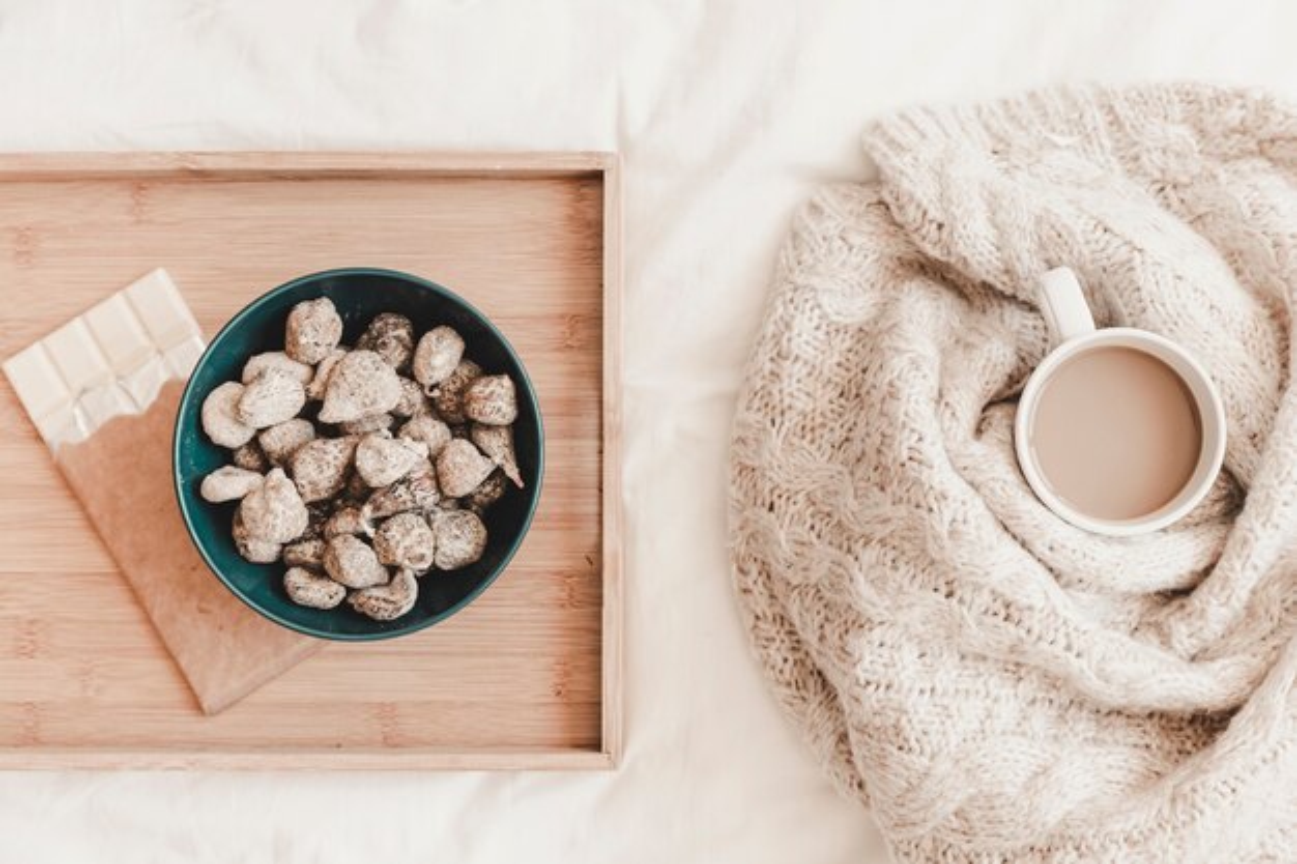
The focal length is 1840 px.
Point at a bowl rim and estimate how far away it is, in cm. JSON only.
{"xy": [384, 632], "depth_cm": 74.6}
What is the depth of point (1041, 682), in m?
0.771
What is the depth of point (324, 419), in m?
0.746
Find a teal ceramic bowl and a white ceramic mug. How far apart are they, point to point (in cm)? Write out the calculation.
Teal ceramic bowl: pixel (355, 315), depth ≈ 76.9 cm
White ceramic mug: pixel (1142, 340), depth ≈ 74.3 cm
Difference across the image ≈ 32.2 cm
Depth difference = 76.9 - 74.3 = 2.6 cm
Total distance = √(difference across the image² + depth difference²) = √(32.2² + 2.6²) = 32.3 cm
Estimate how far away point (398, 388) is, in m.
0.748
